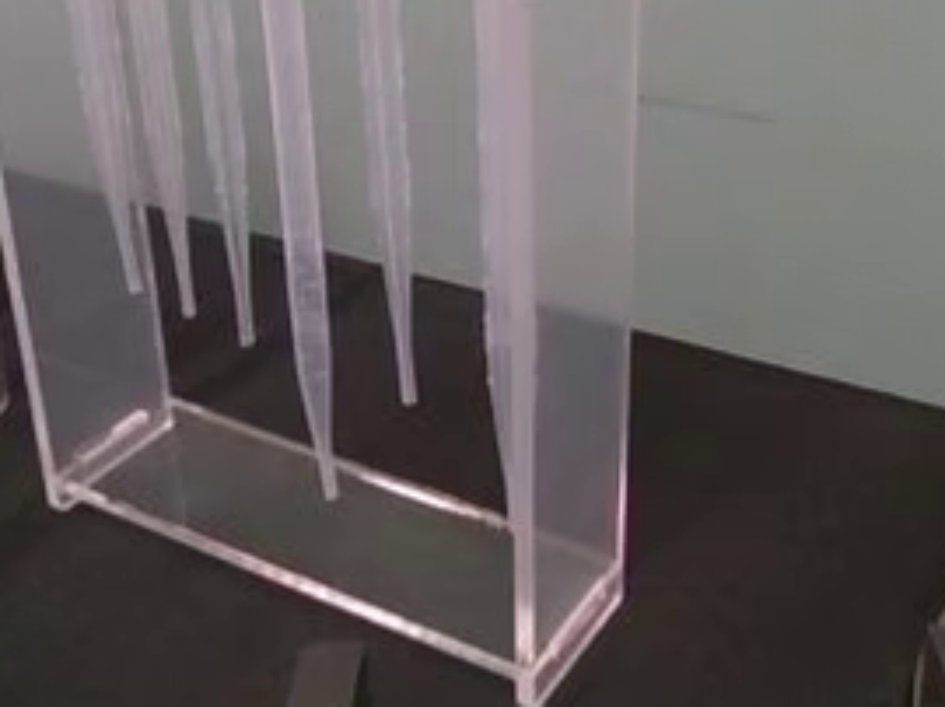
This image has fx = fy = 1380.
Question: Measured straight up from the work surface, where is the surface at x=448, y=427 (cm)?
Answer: 0.0

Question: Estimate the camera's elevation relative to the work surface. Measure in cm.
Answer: 24.5

